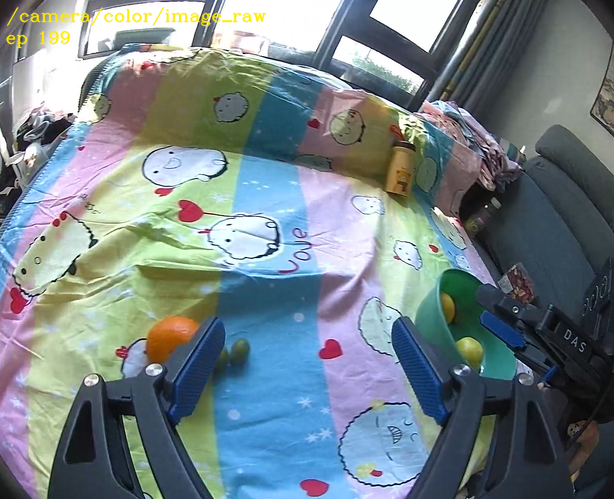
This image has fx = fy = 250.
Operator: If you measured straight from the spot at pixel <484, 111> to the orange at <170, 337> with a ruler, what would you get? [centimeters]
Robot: 167
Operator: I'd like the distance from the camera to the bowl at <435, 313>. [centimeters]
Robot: 27
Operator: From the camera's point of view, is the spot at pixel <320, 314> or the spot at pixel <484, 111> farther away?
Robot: spot at pixel <484, 111>
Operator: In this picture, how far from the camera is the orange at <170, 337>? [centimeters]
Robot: 17
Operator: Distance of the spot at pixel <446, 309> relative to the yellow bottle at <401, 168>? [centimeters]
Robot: 36
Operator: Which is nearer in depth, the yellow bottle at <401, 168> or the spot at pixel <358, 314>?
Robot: spot at pixel <358, 314>
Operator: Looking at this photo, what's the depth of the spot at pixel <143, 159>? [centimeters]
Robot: 35
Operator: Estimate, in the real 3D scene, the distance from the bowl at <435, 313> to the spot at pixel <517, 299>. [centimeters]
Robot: 51
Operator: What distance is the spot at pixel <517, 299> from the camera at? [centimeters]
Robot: 50
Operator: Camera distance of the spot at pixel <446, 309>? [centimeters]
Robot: 31
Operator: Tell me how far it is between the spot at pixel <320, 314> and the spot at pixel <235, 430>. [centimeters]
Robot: 17
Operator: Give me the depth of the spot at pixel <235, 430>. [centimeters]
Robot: 17
